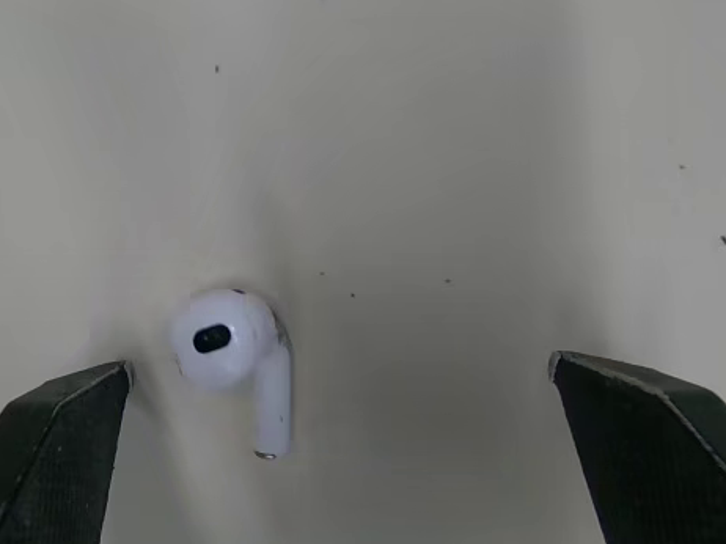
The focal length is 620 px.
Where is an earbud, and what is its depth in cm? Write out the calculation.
Location: (230, 338)
Endpoints: (191, 301), (290, 411)
Size in pixels = √((290 − 191)² + (411 − 301)²) = 148 px
Actual size ≈ 2.6 cm
Depth = focal length × actual size ÷ size in pixels = 620 × 2.6 ÷ 148 = 10.9 cm
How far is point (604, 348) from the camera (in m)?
0.110
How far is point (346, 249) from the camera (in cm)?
10.2
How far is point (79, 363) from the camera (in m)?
0.109
